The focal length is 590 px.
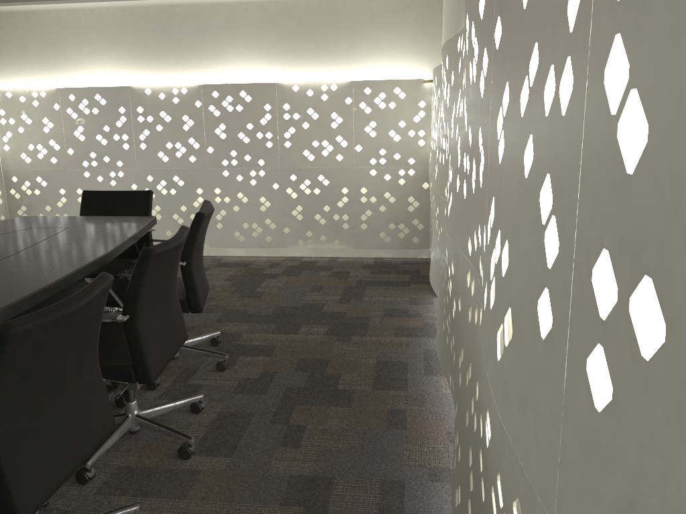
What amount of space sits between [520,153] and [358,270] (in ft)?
12.4

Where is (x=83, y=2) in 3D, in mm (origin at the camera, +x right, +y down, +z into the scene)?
(-1971, -1935, 4510)

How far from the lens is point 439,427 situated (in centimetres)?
222

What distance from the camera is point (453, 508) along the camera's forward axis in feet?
5.10

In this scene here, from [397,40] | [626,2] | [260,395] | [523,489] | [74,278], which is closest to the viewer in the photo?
[626,2]

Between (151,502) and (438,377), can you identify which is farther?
(438,377)

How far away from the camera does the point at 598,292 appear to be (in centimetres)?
44

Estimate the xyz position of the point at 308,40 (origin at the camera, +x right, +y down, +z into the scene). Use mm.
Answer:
(-268, -1682, 4610)

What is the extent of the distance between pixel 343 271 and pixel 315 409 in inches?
86.7

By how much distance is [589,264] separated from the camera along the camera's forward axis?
454 millimetres

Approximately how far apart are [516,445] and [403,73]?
4245 millimetres

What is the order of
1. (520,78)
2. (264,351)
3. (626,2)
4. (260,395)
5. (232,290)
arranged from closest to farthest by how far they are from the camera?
(626,2), (520,78), (260,395), (264,351), (232,290)

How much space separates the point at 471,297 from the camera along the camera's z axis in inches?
59.1

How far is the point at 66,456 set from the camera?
139 centimetres

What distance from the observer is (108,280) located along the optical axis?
4.91 ft

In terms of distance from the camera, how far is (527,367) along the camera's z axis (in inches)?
25.2

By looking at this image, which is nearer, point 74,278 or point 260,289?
point 74,278

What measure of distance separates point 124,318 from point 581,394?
5.25 feet

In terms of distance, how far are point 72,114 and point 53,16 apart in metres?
0.80

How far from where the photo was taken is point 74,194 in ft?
16.3

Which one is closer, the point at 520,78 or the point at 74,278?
the point at 520,78

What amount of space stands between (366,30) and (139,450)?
356 centimetres

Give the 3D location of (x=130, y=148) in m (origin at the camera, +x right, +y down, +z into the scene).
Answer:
(-1.72, -0.88, 4.83)
